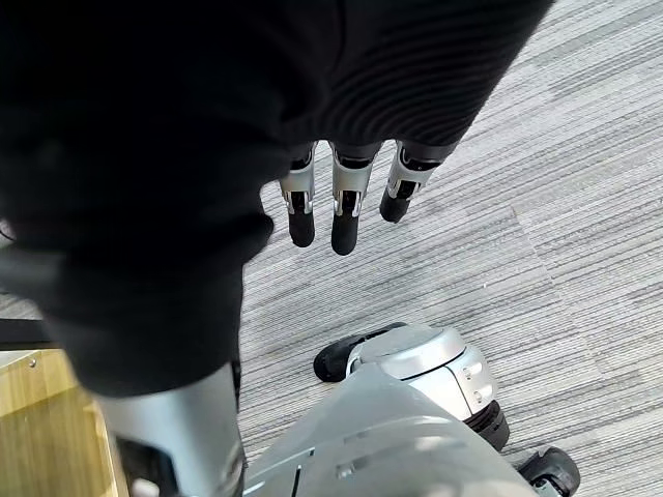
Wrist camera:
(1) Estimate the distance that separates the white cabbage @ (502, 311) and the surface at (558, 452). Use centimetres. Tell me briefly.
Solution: I don't see any white cabbage in this image.
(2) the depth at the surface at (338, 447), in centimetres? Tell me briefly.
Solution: The surface at (338, 447) sits 14.5 cm from the camera.
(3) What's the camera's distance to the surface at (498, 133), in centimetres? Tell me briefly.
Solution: The camera depth at the surface at (498, 133) is 52.9 cm.
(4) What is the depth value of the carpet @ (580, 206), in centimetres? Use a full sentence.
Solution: The picture puts the carpet @ (580, 206) at a depth of 48.1 cm.
